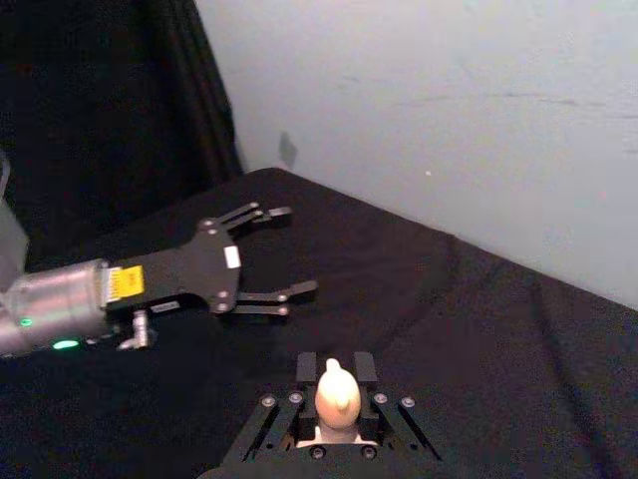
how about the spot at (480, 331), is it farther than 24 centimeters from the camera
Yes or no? yes
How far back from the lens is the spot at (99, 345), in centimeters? 43.5 centimeters
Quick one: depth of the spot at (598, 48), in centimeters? 28.9 centimeters
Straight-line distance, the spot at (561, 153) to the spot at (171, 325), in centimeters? 43.0 centimeters
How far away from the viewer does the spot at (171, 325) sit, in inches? 17.5 inches
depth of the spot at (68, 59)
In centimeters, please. 70.2 centimeters
